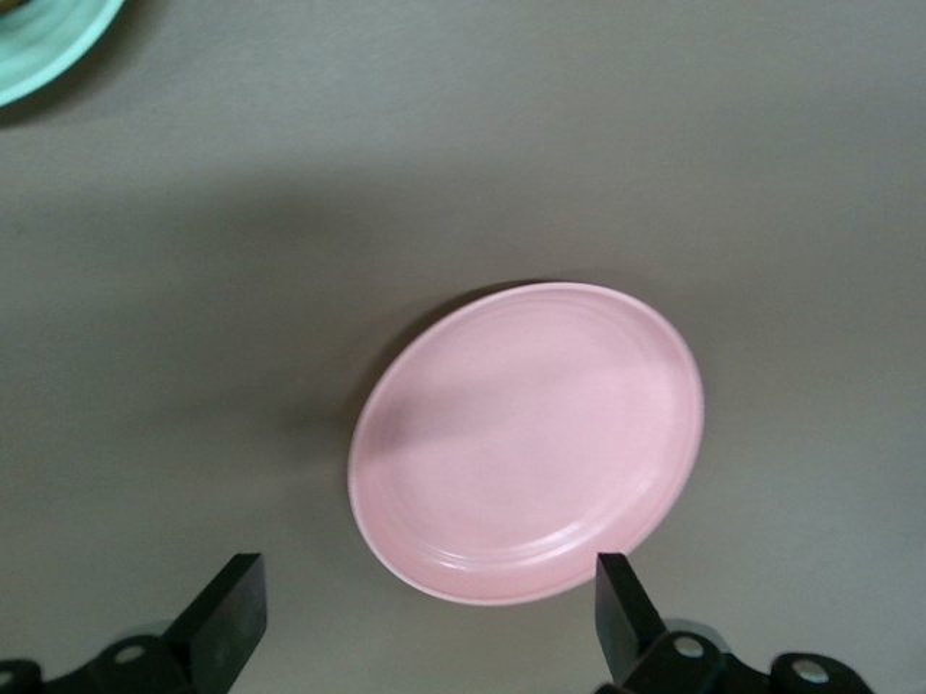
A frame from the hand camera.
Across and up/down, how far is the blue plate @ column 47, row 35 from where the TCP is pointing? (in inches) No need to be exact. Say it as you would aloud.
left by five inches, then up by seven inches
For alignment with the pink plate @ column 525, row 444, is a rightward move of the end effector required?
yes
How far forward of the tool tip is the pink plate @ column 525, row 444, along the tool axis? (in inches) No need to be exact. Say it as you would aloud.
six inches
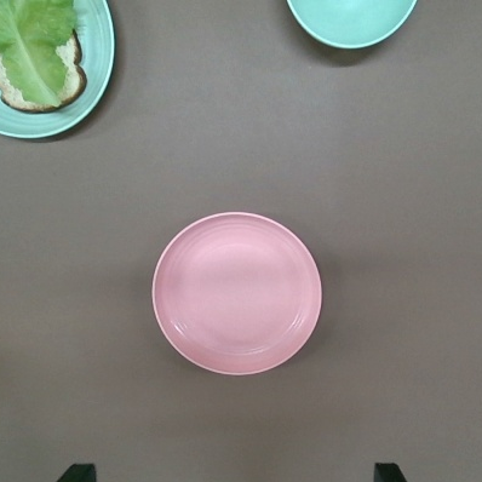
For alignment with the pink plate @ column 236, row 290, is a rightward move of the end effector required?
no
How far forward of the tool tip is the pink plate, along the tool axis? (in inches) No need to be exact. Say it as you would aloud.
sixteen inches
